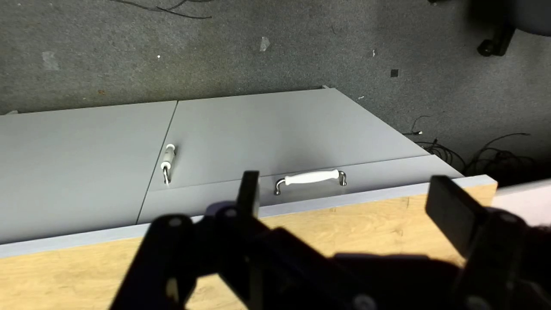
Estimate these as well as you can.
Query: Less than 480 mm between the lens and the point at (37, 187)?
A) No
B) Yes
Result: A)
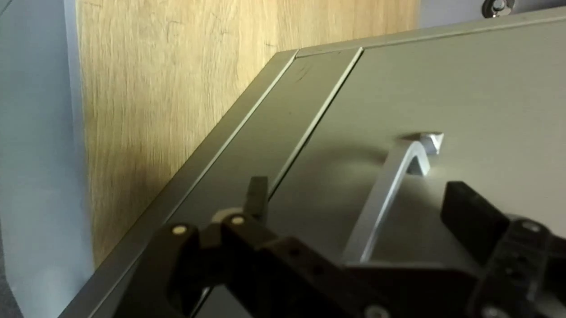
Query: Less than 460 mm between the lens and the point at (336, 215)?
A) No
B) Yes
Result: B)
